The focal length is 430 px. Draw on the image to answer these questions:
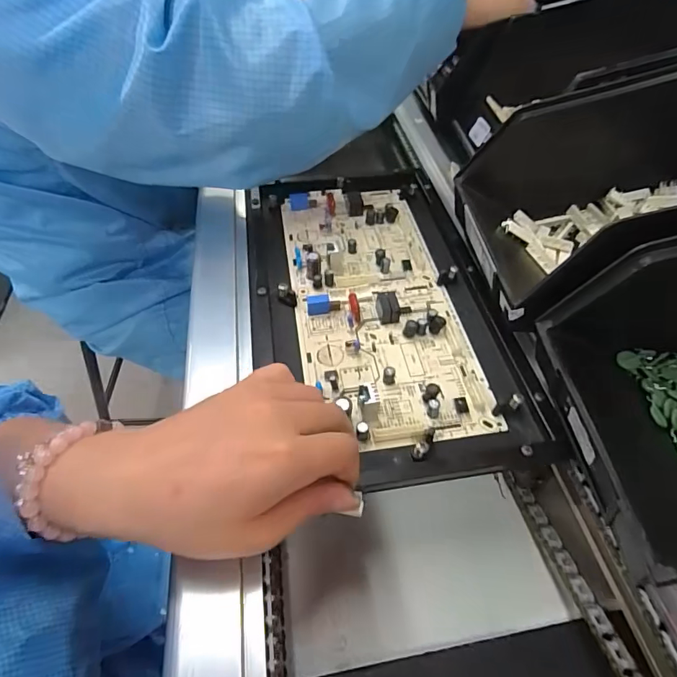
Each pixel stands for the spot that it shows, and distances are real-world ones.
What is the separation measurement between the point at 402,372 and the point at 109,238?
18.24 inches

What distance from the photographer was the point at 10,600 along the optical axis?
208 mm

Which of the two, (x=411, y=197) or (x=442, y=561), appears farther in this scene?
(x=411, y=197)

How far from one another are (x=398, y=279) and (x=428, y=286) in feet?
0.085

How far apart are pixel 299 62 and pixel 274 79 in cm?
2.3

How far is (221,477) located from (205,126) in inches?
10.89

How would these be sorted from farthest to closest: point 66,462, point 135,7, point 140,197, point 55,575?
point 140,197
point 135,7
point 55,575
point 66,462

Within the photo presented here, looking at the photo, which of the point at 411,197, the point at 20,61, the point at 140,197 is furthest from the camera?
the point at 140,197

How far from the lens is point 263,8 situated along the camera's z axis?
12.91 inches

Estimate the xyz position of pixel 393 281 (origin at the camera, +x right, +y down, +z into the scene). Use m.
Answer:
(0.048, -0.050, 0.379)

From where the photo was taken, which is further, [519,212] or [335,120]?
[519,212]

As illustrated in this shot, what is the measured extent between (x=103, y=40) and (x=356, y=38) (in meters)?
0.184

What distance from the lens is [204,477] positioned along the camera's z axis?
189 mm

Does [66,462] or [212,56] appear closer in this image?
[66,462]

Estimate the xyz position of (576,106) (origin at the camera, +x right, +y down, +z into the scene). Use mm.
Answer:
(184, -180, 336)

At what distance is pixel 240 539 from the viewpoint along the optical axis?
0.195 meters

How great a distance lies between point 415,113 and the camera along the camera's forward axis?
0.558 metres

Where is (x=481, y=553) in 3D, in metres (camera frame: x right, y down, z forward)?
(0.114, 0.171, 0.345)

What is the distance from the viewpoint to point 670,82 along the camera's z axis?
332mm

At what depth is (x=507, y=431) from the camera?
0.292 metres

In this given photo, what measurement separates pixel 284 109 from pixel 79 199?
13.49 inches

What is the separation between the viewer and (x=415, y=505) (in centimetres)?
36.4

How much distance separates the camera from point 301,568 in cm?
33.8
